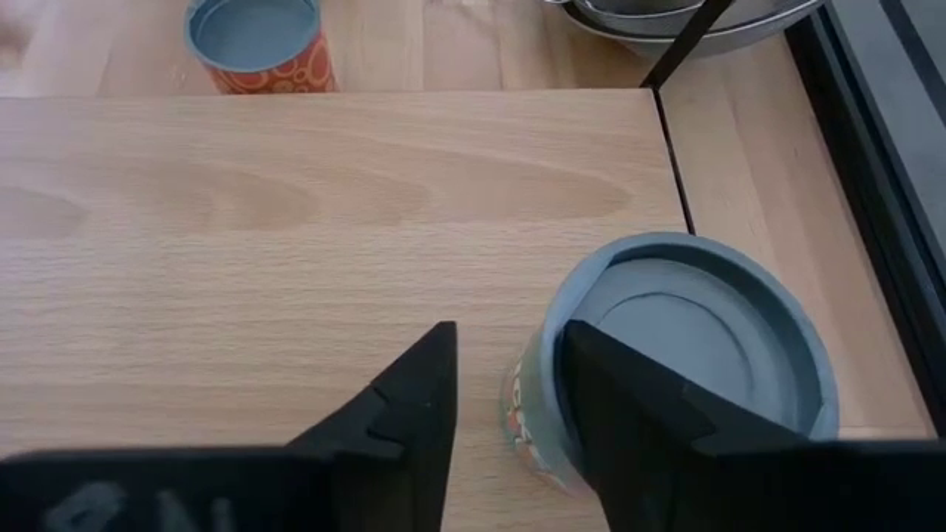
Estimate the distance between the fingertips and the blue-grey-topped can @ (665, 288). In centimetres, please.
4.0cm
